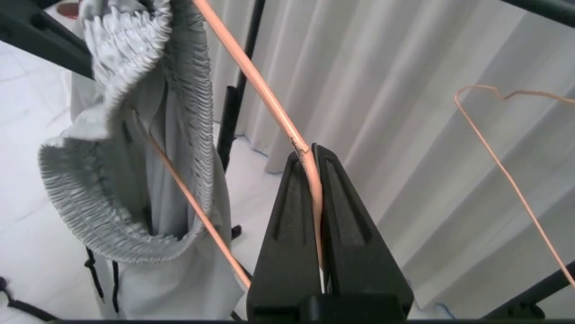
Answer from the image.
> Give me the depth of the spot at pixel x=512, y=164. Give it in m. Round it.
~0.9 m
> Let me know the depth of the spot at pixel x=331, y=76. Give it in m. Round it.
~1.3 m
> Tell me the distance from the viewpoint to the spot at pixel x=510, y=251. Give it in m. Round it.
~1.0 m
